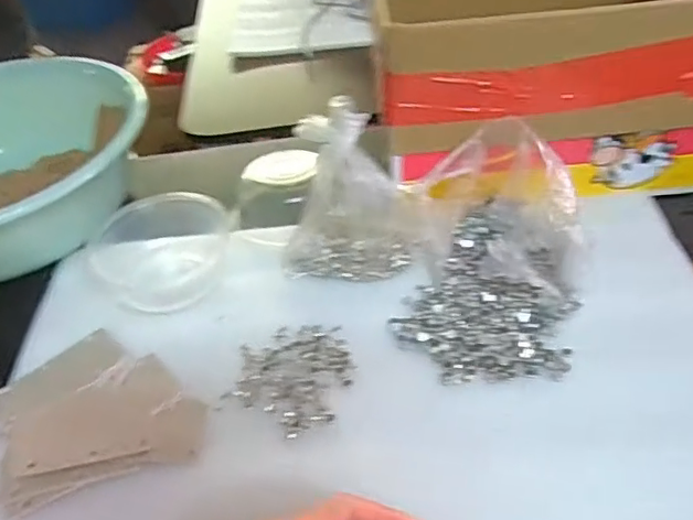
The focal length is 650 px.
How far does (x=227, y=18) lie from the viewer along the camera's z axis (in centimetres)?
110.6

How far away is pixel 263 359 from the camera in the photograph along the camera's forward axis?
18.40 inches

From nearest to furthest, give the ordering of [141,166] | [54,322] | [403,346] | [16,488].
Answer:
[16,488]
[403,346]
[54,322]
[141,166]

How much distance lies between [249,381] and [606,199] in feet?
1.116

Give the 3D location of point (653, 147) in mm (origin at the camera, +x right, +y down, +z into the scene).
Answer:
(262, -97, 553)

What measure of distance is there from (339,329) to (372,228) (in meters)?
0.084

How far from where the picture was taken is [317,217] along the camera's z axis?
0.522m

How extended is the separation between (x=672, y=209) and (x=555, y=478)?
326mm

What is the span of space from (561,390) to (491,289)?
0.098 m

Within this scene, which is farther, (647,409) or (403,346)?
(403,346)

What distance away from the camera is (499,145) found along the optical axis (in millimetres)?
494

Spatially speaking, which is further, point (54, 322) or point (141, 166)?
point (141, 166)

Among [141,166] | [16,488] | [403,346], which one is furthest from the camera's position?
[141,166]

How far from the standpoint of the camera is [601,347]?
0.447 meters

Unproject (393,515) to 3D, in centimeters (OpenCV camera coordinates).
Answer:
(2.1, 11.4, 28.9)

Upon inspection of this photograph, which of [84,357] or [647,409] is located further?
[84,357]

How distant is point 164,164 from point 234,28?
0.405m

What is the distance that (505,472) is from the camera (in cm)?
39.2

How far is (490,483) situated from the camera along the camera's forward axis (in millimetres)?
389

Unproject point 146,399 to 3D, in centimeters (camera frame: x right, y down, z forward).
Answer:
(-13.7, 9.5, 44.2)

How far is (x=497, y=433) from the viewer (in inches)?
16.13

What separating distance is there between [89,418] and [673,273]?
43.6 cm

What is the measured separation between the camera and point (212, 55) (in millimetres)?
997
